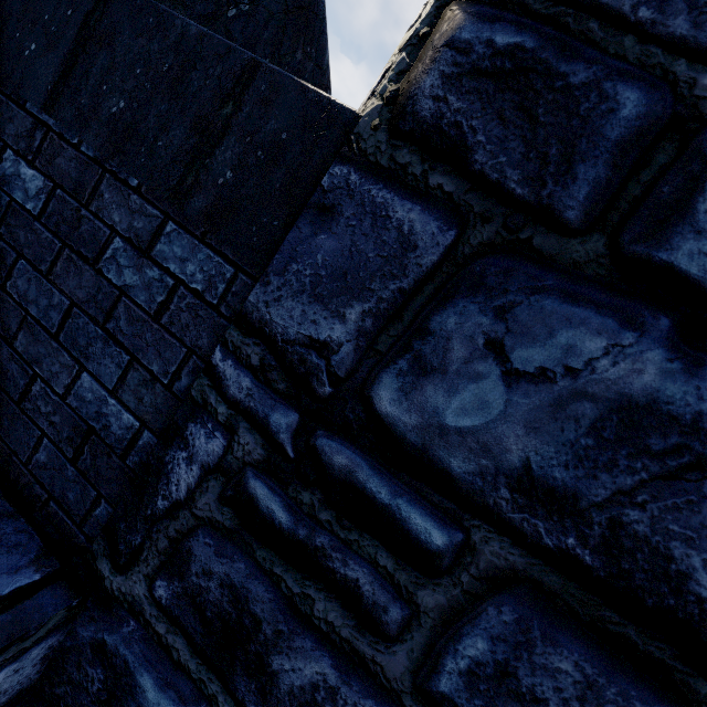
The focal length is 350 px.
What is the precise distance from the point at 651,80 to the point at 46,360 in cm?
194

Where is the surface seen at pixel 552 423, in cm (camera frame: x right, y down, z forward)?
(46, 16, 81)

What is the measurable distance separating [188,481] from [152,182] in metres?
0.97

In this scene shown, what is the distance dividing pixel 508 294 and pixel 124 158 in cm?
131

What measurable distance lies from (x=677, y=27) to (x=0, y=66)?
220cm

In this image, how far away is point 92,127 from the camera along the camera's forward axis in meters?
1.24

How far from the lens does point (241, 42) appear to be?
1828 mm

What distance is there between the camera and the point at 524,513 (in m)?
0.82

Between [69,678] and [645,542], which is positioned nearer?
[645,542]

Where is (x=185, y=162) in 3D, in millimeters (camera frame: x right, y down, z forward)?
(-543, -614, 1140)

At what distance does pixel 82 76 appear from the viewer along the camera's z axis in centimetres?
126

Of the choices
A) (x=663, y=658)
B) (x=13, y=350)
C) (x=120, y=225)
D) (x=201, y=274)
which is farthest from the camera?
(x=13, y=350)

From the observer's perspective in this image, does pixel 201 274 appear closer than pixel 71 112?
Yes

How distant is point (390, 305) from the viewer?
0.92 meters

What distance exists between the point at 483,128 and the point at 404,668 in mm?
1355

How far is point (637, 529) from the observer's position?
2.51 feet

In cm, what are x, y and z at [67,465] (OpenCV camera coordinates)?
(-100, 39, 124)

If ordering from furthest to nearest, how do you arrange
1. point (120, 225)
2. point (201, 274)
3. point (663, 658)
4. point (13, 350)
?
1. point (13, 350)
2. point (120, 225)
3. point (201, 274)
4. point (663, 658)

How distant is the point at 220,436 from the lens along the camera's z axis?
1.04m

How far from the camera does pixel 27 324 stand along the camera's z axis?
1304mm

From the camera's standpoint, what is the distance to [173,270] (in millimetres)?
1142

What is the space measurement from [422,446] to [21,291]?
1.54 m

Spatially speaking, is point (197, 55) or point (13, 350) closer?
point (197, 55)
